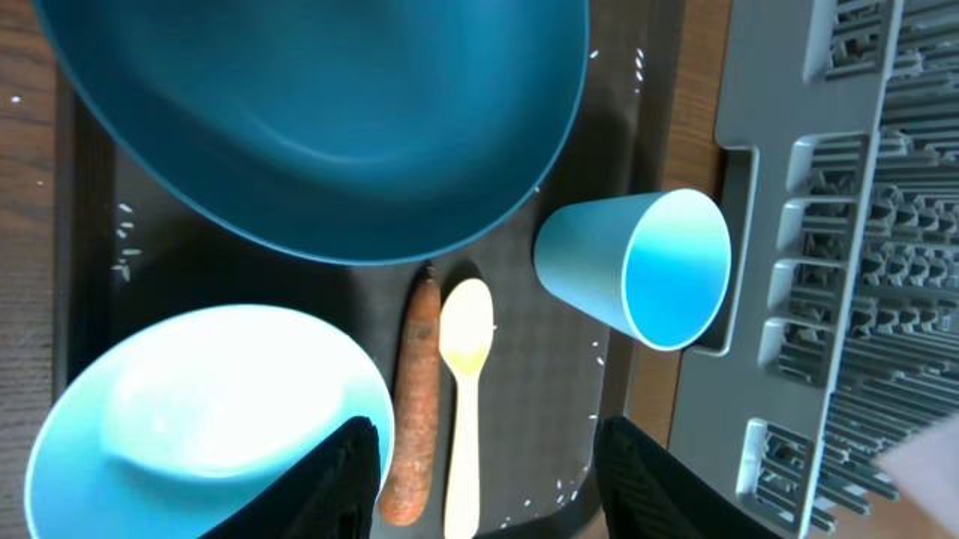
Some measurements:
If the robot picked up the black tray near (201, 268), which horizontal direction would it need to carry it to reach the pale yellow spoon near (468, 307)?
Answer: Right.
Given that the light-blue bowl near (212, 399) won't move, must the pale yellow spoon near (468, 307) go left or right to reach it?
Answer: Left.
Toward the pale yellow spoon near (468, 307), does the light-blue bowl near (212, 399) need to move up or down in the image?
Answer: Up.
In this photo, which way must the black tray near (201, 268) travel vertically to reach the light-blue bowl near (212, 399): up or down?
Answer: Down.
